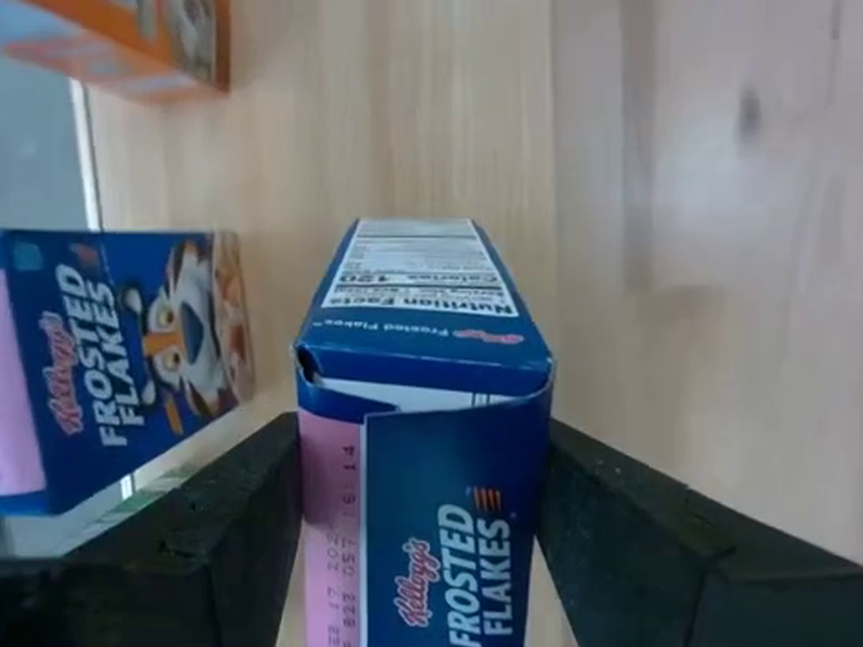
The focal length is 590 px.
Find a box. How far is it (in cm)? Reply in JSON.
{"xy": [70, 344], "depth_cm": 15.5}
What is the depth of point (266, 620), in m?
0.08
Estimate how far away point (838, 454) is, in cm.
24.4
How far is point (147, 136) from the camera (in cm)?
25.4
